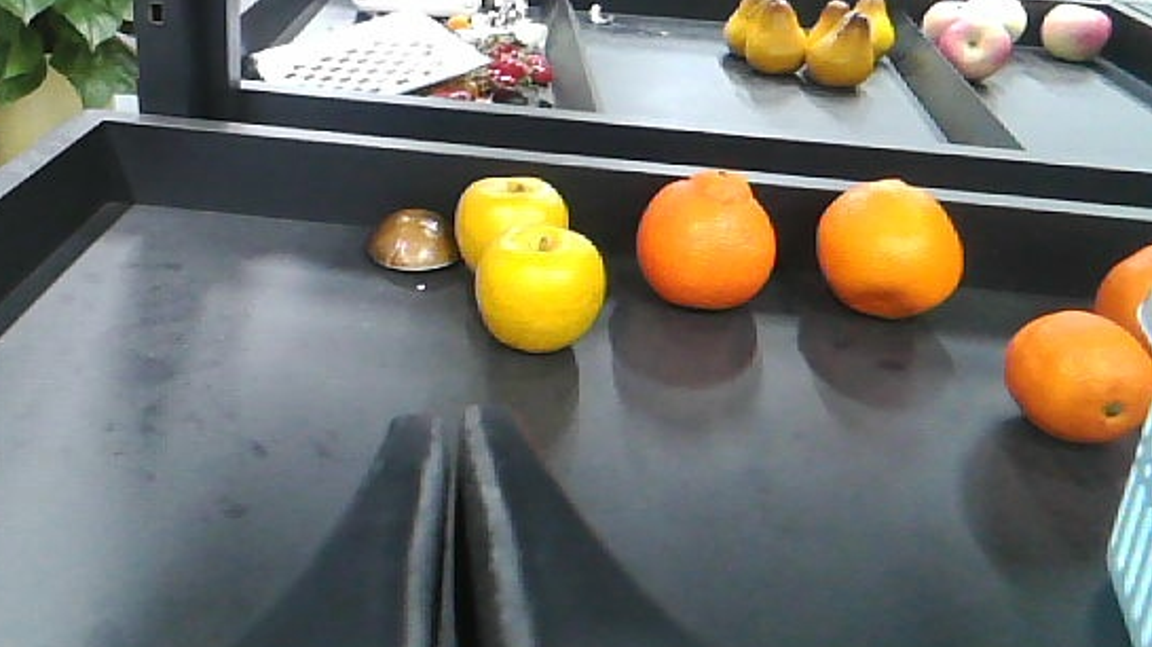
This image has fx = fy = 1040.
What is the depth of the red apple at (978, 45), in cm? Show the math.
Real size: about 8.9 cm
Edges: (955, 19), (999, 68)
Size in pixels = sqrt((999 - 955)^2 + (68 - 19)^2) = 66 px
Depth = focal length * real size / size in pixels = 1040 * 8.9 / 66 = 140.2 cm
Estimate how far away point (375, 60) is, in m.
1.161
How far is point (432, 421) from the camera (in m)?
0.110
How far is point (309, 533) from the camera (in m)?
0.506
